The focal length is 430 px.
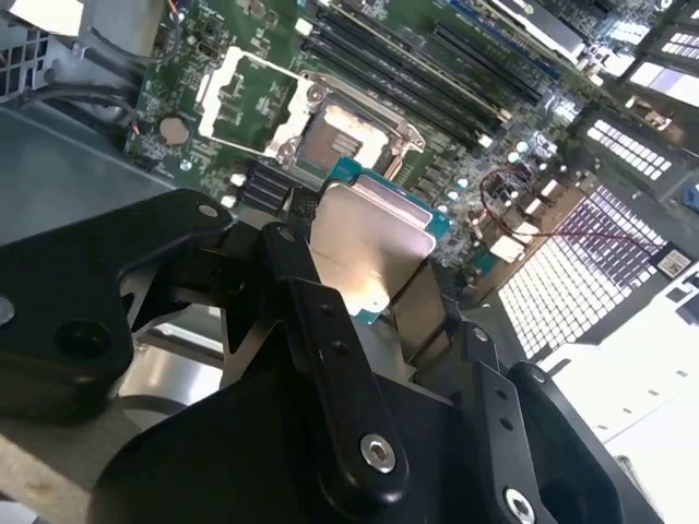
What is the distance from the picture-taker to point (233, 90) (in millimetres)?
299

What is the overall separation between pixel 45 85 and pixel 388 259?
12.05 inches

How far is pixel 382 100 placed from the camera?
0.301m

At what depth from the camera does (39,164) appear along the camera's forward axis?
10.79 inches

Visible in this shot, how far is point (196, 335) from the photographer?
0.229 metres

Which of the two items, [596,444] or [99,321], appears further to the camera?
[596,444]

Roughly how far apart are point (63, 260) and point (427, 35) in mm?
275

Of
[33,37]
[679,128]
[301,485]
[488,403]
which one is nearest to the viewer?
[301,485]

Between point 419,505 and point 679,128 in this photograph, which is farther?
point 679,128

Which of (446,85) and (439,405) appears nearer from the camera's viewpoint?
(439,405)

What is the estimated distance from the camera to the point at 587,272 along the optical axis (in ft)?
0.926

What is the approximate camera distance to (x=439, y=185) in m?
0.339

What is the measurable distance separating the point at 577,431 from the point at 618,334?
0.162m

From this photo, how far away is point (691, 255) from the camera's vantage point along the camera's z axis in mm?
214

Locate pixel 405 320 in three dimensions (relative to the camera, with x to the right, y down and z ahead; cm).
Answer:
(1.9, 2.0, 14.6)

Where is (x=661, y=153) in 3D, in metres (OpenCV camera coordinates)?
(0.178, -0.061, 0.243)

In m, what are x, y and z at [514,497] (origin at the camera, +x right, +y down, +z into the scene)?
(0.026, 0.037, 0.067)

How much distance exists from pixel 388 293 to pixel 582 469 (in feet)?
0.267

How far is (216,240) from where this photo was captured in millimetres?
101

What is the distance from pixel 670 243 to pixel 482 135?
132 mm

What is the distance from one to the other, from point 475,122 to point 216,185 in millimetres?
201

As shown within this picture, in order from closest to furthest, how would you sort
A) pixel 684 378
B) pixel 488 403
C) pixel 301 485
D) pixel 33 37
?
pixel 301 485 < pixel 488 403 < pixel 33 37 < pixel 684 378

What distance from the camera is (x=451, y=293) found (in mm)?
140
